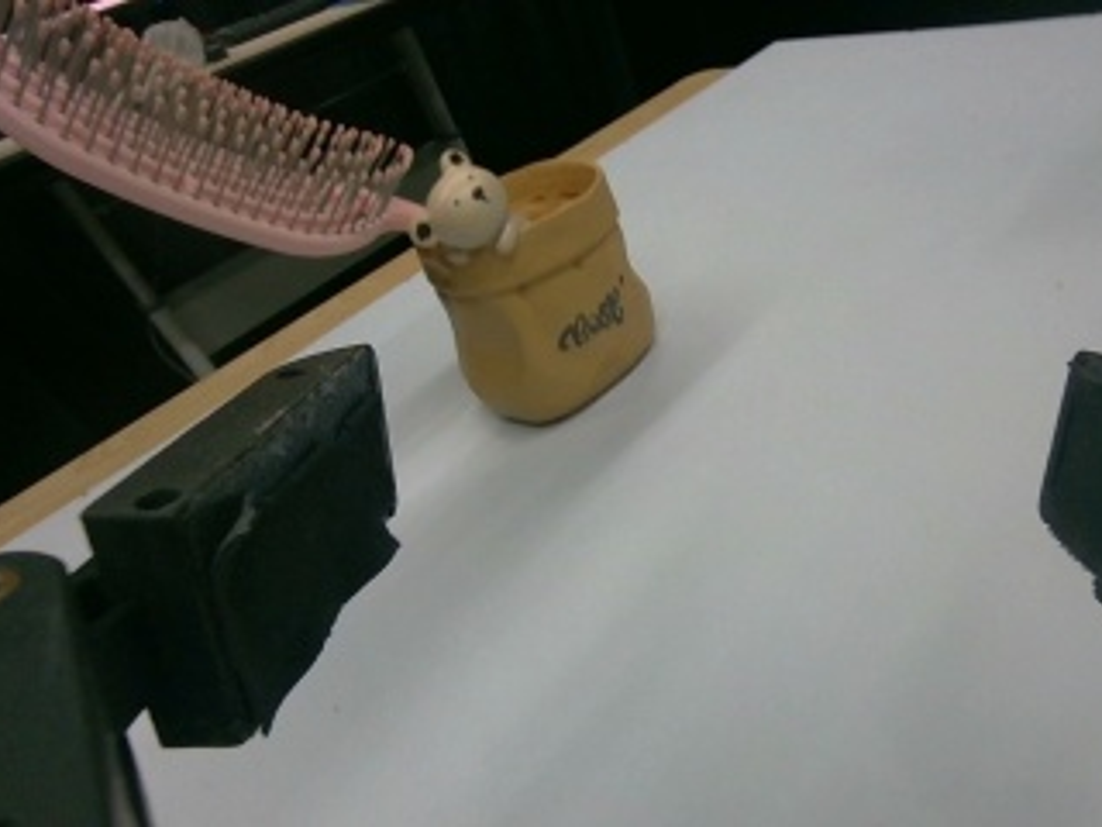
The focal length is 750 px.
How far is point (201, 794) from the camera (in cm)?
20.7
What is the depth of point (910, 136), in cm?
42.3
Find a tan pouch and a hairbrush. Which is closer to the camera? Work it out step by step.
Tan pouch: pixel (549, 315), depth ≈ 27.5 cm
Hairbrush: pixel (280, 180), depth ≈ 22.1 cm
Comparison: 22.1 < 27.5
Closer to the camera: hairbrush
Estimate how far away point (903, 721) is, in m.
0.17
